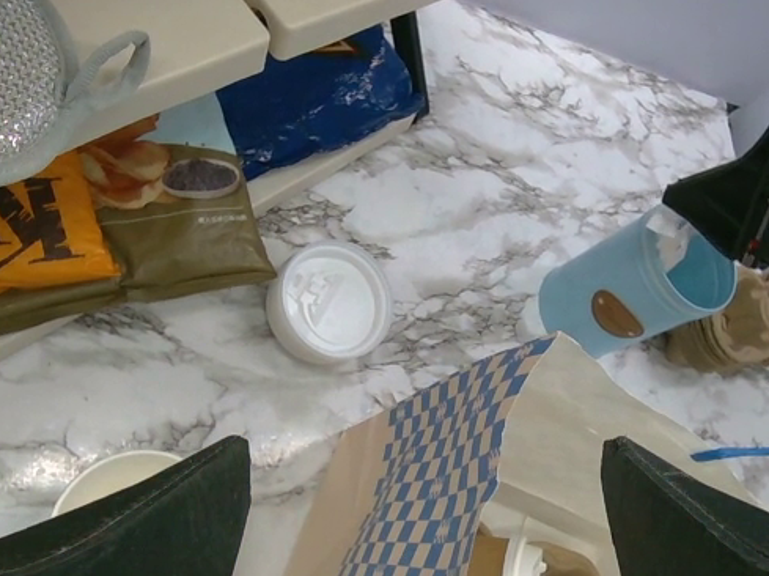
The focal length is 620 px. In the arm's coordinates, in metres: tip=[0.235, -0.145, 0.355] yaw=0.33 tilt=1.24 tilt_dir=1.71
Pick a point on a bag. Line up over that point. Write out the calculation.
Bag: pixel (491, 477)
Where the gripper would land: (208, 533)
Gap right in the image ≈ 0.060 m
Gap up in the image ≈ 0.007 m
Image right, in the arm's axes = (cos(yaw), sin(yaw)) = (cos(0.33), sin(0.33)) = (0.946, 0.324)
Image up, in the arm's axes = (-sin(yaw), cos(yaw)) = (-0.324, 0.946)
Move = gap right * image right + gap up * image up = 0.060 * (0.946, 0.324) + 0.007 * (-0.324, 0.946) = (0.054, 0.026) m
Target = tip + move = (0.235, -0.145) + (0.054, 0.026) = (0.289, -0.119) m
Distance to move = sqrt(0.054^2 + 0.026^2) = 0.060 m
Already lined up (within 0.02 m)? 0.060 >= 0.02, so no
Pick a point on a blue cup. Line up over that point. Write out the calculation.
Blue cup: pixel (614, 296)
Where the gripper would land: (208, 533)
Gap right in the image ≈ 0.301 m
Gap up in the image ≈ 0.208 m
Image right, in the arm's axes = (cos(yaw), sin(yaw)) = (cos(0.33), sin(0.33)) = (0.946, 0.324)
Image up, in the arm's axes = (-sin(yaw), cos(yaw)) = (-0.324, 0.946)
Move = gap right * image right + gap up * image up = 0.301 * (0.946, 0.324) + 0.208 * (-0.324, 0.946) = (0.217, 0.294) m
Target = tip + move = (0.235, -0.145) + (0.217, 0.294) = (0.452, 0.149) m
Distance to move = sqrt(0.217^2 + 0.294^2) = 0.365 m
Already lined up (within 0.02 m)? 0.365 >= 0.02, so no
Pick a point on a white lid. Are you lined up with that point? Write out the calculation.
White lid: pixel (331, 298)
Where the gripper would land: (208, 533)
Gap right in the image ≈ 0.063 m
Gap up in the image ≈ 0.177 m
Image right, in the arm's axes = (cos(yaw), sin(yaw)) = (cos(0.33), sin(0.33)) = (0.946, 0.324)
Image up, in the arm's axes = (-sin(yaw), cos(yaw)) = (-0.324, 0.946)
Move = gap right * image right + gap up * image up = 0.063 * (0.946, 0.324) + 0.177 * (-0.324, 0.946) = (0.002, 0.188) m
Target = tip + move = (0.235, -0.145) + (0.002, 0.188) = (0.237, 0.043) m
Distance to move = sqrt(0.002^2 + 0.188^2) = 0.188 m
Lined up (within 0.02 m)? 0.188 >= 0.02, so no
